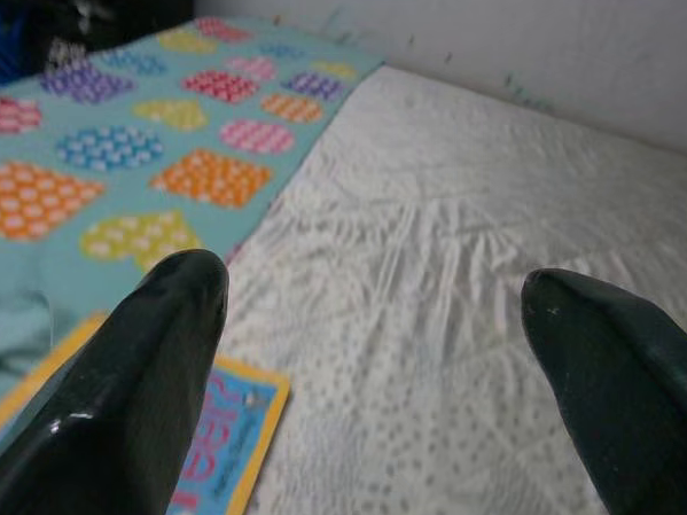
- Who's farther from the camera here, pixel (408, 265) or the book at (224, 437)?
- Pixel (408, 265).
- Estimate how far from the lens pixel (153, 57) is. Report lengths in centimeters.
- 95.5 centimeters from the camera.
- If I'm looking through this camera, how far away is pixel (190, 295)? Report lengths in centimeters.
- 8.1 centimeters.
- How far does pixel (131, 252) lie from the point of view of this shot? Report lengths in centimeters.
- Estimated at 49.8 centimeters.
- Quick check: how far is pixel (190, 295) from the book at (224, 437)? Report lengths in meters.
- Straight line: 0.303 meters.
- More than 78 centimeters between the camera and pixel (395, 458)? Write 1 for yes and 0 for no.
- 0
